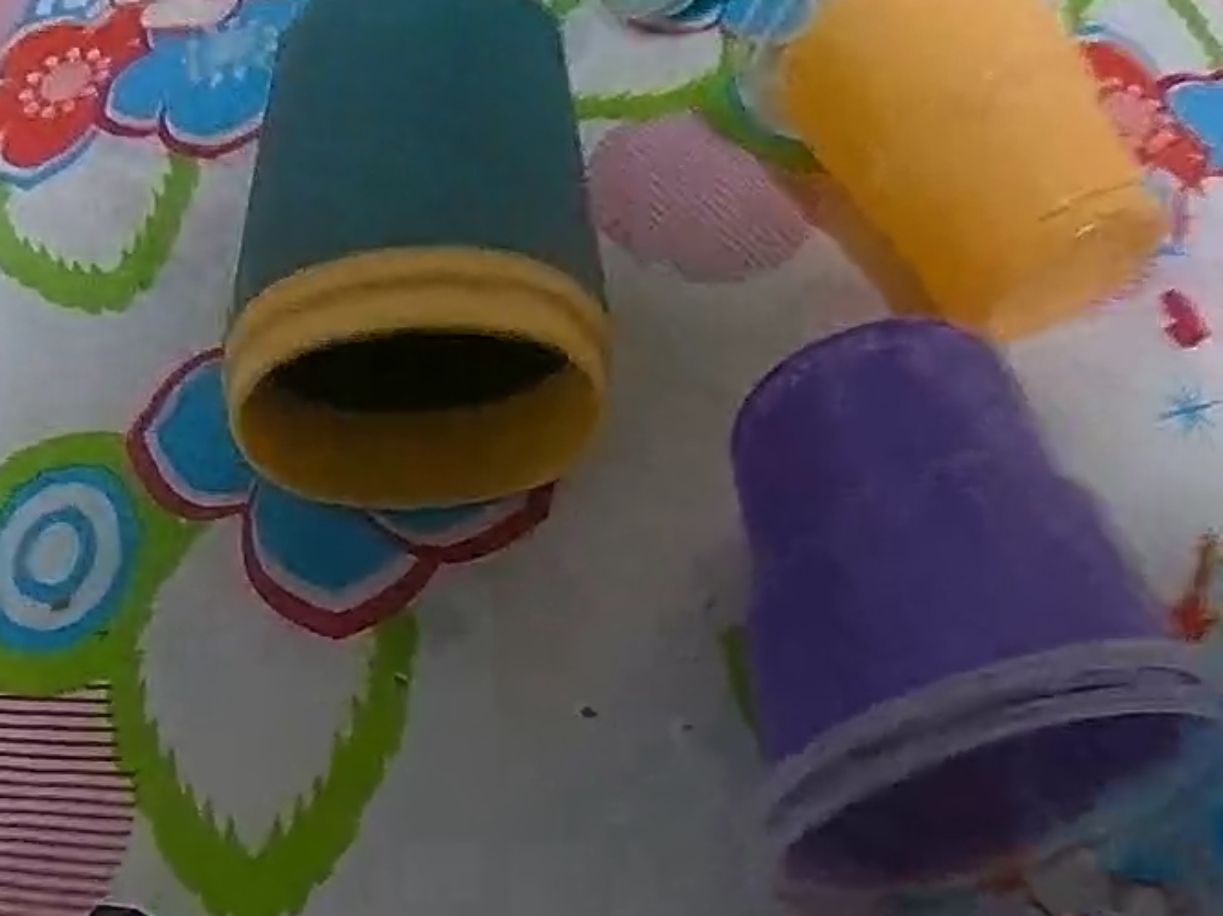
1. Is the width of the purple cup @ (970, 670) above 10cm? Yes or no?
No.
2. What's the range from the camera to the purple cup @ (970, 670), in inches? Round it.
About 5in.
